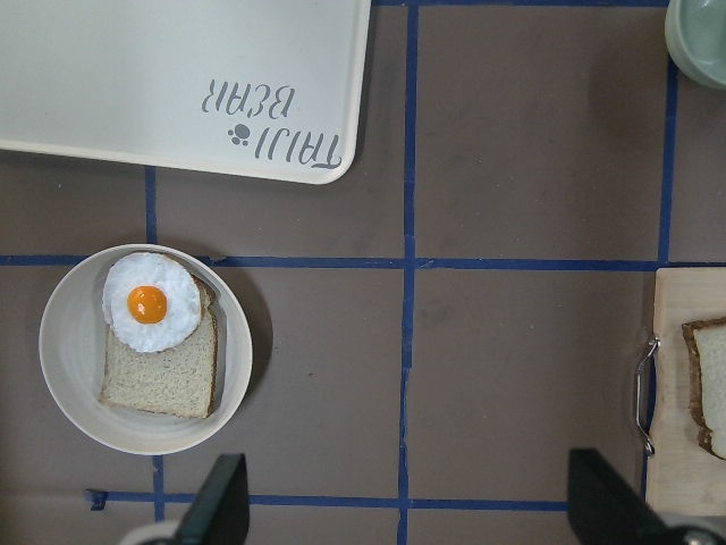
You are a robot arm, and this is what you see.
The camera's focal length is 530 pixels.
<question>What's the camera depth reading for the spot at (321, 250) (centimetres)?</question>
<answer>49.9 cm</answer>
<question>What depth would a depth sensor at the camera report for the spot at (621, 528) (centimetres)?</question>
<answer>11.4 cm</answer>
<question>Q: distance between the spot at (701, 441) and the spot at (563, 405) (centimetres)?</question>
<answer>12.7 cm</answer>
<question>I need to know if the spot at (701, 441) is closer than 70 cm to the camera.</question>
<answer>yes</answer>
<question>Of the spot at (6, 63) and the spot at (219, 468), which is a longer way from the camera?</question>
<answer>the spot at (6, 63)</answer>
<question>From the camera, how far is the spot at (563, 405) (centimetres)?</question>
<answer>50.8 cm</answer>
